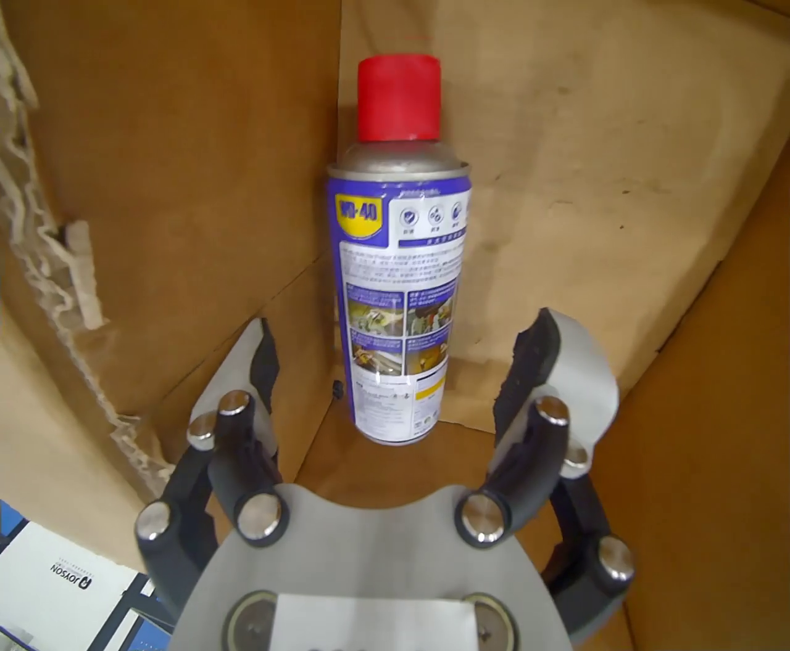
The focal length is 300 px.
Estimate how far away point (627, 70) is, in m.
0.112
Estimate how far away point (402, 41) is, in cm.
12.8
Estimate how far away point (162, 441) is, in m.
0.087
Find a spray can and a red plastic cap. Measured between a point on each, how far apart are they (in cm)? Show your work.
Spray can: pixel (399, 190), depth: about 11.5 cm
Red plastic cap: pixel (399, 89), depth: about 10.8 cm
Difference across the image: about 3.8 cm
Depth difference = 11.5 - 10.8 = 0.7 cm
Straight-line distance = sqrt(difference across the image^2 + depth difference^2) = sqrt(3.8^2 + 0.7^2) = 3.9 cm
